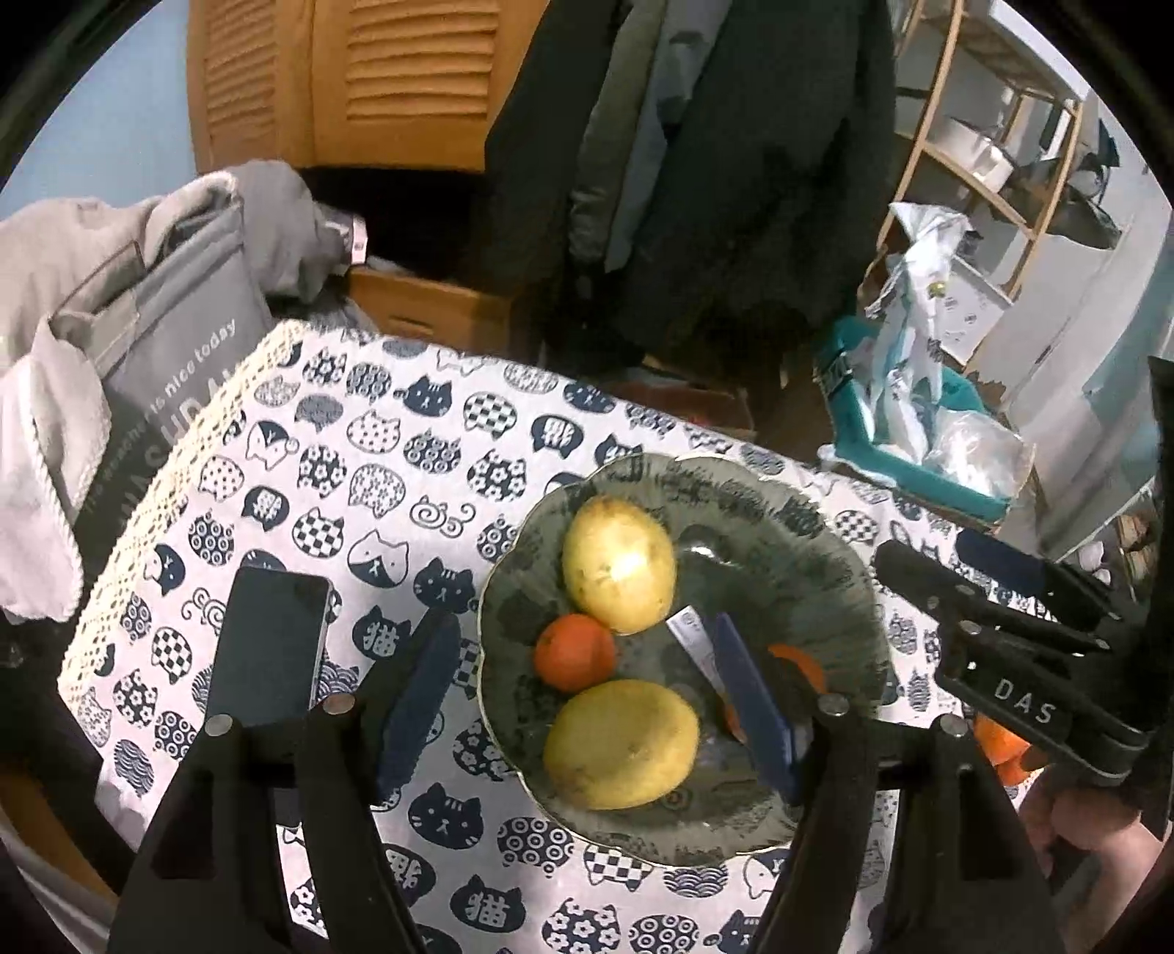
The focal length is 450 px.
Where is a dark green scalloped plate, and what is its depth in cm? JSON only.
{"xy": [800, 529], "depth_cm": 32.0}
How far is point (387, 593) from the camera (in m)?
0.259
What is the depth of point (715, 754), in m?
0.233
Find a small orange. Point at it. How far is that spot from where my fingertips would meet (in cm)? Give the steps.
Where the fingertips would meet: pixel (583, 612), depth ≈ 13.1 cm
Small orange: pixel (574, 652), depth ≈ 22.3 cm
Forward = object depth − fingertip depth = 22.3 − 13.1 = 9.2 cm
Right of the fingertips ≈ -0.4 cm
Down from the fingertips ≈ 4.6 cm
Straight-line distance = √(forward² + right² + down²) = √(9.2² + (-0.4)² + 4.6²) = 10.3 cm
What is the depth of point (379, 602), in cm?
25.5
